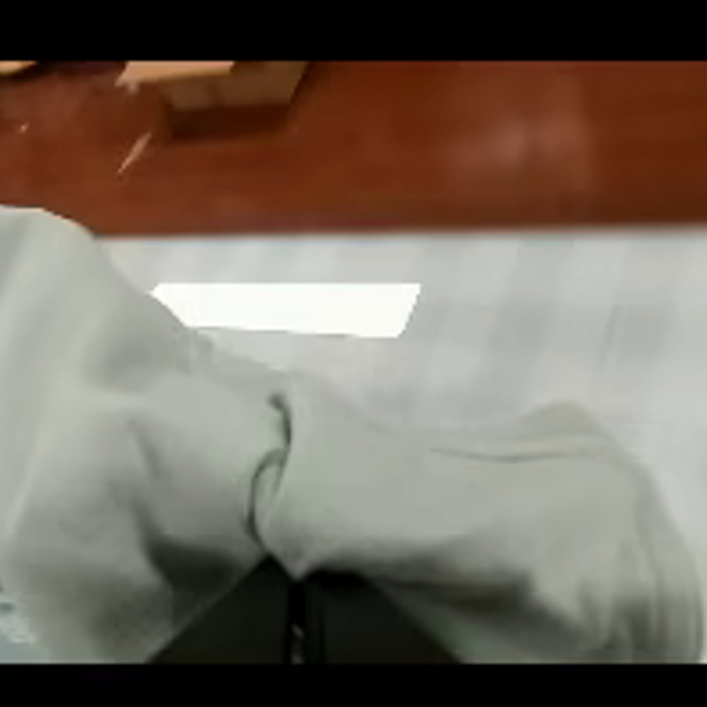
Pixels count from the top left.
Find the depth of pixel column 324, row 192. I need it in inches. 28.3
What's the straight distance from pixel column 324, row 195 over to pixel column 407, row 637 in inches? 23.9
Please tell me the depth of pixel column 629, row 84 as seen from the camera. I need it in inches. 25.5
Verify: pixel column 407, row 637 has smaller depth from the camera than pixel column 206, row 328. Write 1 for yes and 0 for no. 1
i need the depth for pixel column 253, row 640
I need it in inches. 5.3
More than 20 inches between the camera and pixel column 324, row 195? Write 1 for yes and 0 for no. 1
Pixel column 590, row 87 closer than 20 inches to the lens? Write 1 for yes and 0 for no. 0
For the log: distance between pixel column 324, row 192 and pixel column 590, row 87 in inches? 8.7
